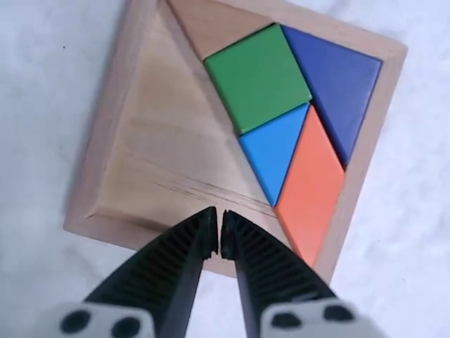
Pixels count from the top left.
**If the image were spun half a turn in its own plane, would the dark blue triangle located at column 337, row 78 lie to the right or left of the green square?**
Left

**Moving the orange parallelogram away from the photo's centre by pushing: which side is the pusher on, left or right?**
Left

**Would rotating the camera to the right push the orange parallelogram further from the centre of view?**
No

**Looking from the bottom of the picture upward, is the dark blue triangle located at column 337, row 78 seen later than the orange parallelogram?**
Yes

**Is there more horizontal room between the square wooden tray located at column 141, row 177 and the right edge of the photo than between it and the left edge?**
Yes

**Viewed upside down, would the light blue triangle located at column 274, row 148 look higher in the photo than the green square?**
Yes

